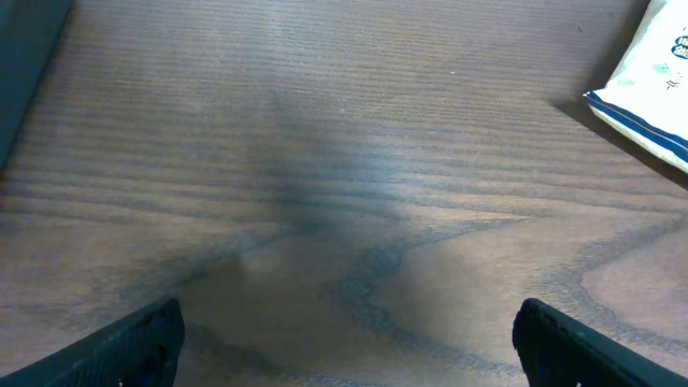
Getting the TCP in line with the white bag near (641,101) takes 0.160 m to the right and 0.035 m up.
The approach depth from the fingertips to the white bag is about 0.120 m.
